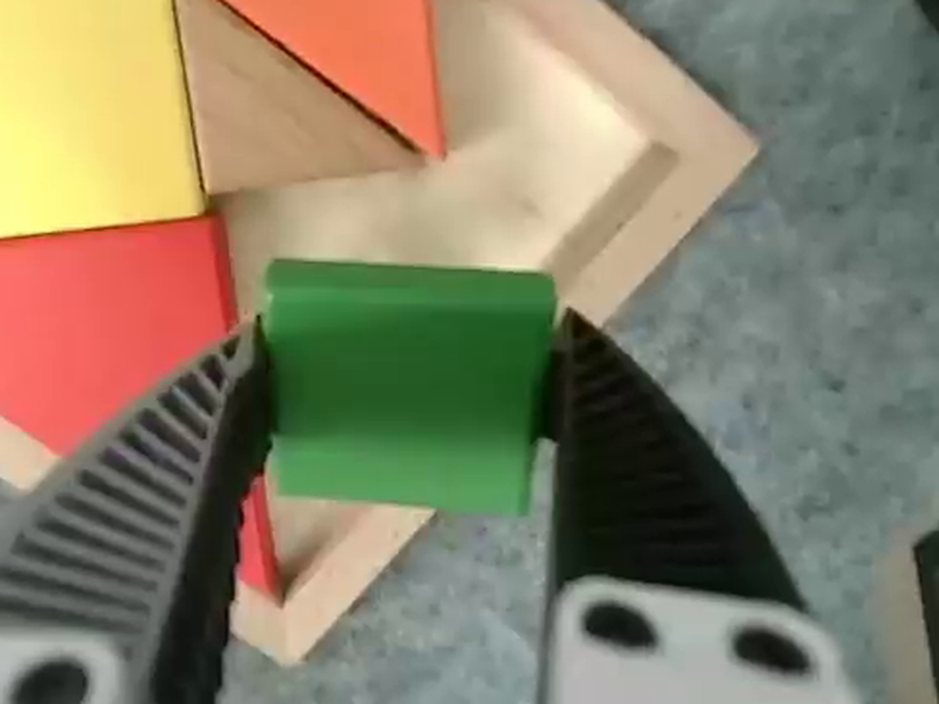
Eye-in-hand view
- the tray at column 705, row 143 depth estimate: 0.133 m
- the green square at column 406, row 410 depth estimate: 0.113 m
- the green square at column 406, row 410 width (real): 0.034 m
